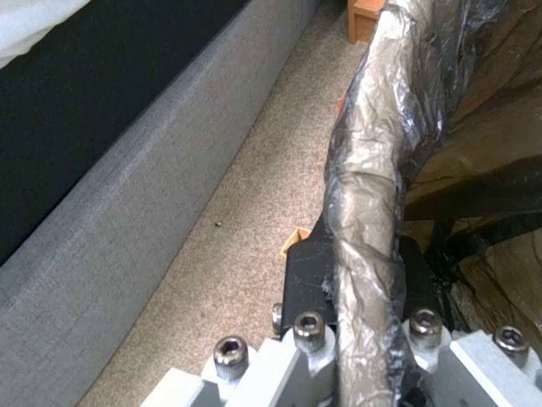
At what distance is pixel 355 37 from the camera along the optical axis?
0.733 m

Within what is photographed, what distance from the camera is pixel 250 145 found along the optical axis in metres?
0.661

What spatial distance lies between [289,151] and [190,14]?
9.52 inches

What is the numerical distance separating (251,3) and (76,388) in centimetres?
40.3

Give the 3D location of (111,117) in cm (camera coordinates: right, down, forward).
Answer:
(-15.5, -6.4, 41.8)

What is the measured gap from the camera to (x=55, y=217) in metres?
0.398

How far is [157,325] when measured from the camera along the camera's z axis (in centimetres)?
52.6

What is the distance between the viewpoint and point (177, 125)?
48.2 centimetres

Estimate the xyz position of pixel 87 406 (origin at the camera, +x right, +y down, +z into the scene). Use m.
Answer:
(-0.203, 0.170, 0.479)

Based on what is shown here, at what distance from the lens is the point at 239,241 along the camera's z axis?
58.1cm

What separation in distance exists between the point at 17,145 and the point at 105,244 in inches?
4.30

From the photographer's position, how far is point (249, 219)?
23.49 inches

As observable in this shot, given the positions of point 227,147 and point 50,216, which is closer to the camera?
point 50,216

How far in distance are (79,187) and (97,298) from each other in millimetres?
95

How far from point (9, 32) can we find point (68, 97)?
0.237 feet

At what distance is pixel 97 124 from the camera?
410 millimetres

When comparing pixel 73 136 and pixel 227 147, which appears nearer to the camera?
pixel 73 136

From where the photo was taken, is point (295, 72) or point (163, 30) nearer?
point (163, 30)

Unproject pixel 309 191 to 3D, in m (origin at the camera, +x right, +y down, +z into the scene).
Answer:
(0.059, -0.014, 0.609)

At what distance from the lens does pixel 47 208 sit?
39.0cm

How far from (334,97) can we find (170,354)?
40.0 centimetres
